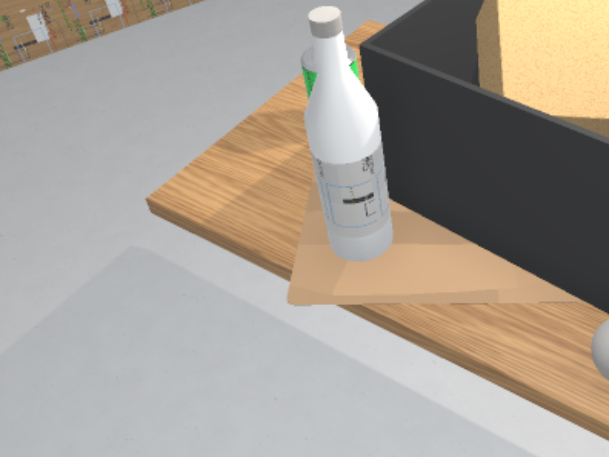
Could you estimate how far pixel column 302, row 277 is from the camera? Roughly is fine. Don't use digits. Eighty-five centimetres
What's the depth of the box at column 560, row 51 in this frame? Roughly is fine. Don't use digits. Seventy-three centimetres
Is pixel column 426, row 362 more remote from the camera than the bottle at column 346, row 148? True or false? True
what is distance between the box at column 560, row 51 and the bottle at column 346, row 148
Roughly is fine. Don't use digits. Twenty-five centimetres
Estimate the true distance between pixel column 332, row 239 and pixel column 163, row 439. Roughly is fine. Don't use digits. Ninety-seven centimetres
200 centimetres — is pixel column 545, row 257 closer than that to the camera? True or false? True
